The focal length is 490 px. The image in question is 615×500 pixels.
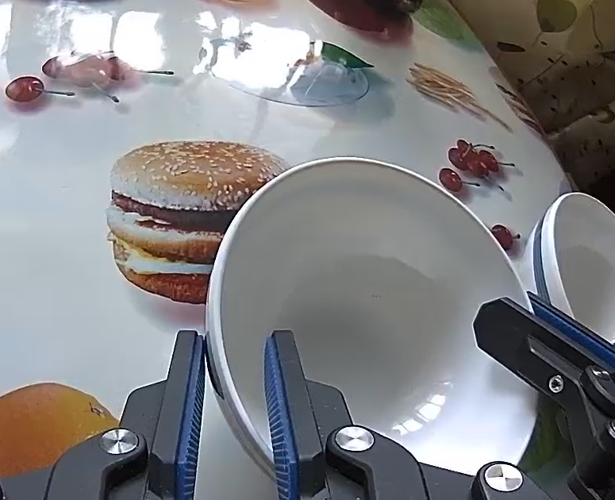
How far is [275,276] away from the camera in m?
0.145

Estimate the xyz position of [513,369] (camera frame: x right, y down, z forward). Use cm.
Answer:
(6.6, 3.8, 14.2)

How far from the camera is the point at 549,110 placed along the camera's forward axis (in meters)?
0.536

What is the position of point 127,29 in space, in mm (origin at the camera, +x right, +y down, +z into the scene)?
(-100, -126, 244)

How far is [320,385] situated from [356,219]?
0.240ft

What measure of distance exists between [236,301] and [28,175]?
0.117 metres

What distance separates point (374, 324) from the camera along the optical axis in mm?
167

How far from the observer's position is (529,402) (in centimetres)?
14.6

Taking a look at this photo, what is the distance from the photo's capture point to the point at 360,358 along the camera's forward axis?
0.163 metres

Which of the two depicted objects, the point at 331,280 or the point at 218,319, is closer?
the point at 218,319

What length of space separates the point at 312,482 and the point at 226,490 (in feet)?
0.329

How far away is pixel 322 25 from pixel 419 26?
0.378ft

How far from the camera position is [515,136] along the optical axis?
0.355 meters

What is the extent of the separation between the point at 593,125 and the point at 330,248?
53.4 centimetres

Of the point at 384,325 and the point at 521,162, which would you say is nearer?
the point at 384,325

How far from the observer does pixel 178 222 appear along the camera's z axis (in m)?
0.199

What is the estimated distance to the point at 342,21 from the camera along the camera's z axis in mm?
337

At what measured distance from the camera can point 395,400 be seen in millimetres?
162

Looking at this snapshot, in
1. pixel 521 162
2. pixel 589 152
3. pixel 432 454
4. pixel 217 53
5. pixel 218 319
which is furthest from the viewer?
pixel 589 152

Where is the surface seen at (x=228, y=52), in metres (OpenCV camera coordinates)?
(-0.044, -0.116, 0.267)

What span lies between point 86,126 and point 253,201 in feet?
0.395

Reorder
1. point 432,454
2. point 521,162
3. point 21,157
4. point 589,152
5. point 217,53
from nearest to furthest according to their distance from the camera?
point 432,454, point 21,157, point 217,53, point 521,162, point 589,152

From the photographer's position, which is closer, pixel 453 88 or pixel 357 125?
pixel 357 125
